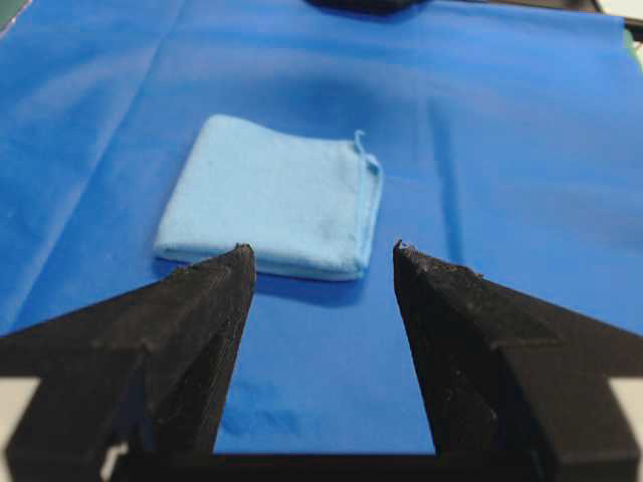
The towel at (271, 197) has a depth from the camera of 48.1 centimetres.
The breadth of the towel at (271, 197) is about 15.6 centimetres.
